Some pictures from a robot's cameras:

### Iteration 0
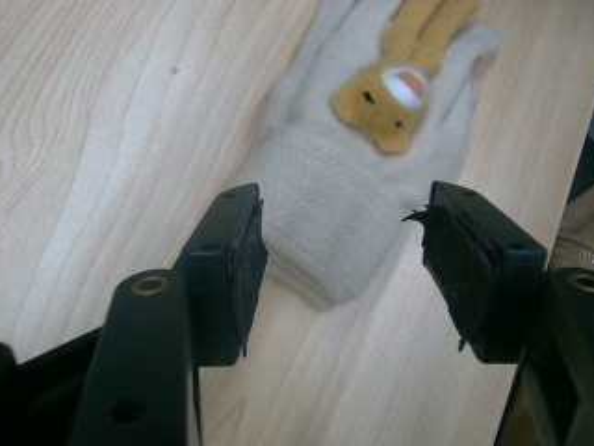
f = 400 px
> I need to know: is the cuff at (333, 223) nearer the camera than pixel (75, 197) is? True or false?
True
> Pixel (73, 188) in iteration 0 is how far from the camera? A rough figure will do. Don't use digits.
Twenty centimetres

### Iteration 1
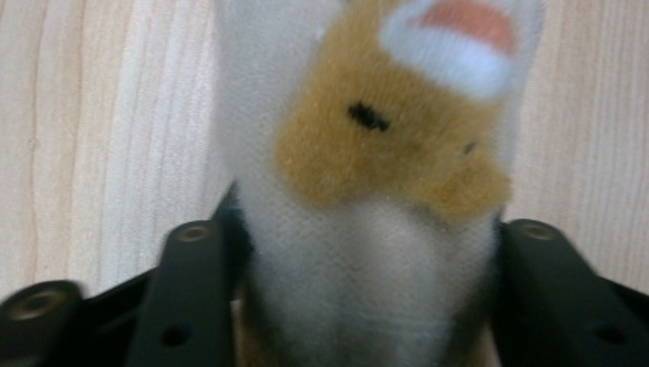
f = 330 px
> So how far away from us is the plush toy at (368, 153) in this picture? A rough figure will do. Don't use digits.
Seven centimetres
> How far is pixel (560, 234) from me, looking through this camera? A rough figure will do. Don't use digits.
Seven centimetres
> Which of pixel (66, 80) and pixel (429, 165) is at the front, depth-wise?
Pixel (429, 165)
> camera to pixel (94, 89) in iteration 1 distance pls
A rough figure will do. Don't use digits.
Eleven centimetres
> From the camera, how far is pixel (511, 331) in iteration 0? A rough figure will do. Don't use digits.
Eight centimetres
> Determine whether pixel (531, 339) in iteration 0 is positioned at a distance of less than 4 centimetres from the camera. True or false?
False
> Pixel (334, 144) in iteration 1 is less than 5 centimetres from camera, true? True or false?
False
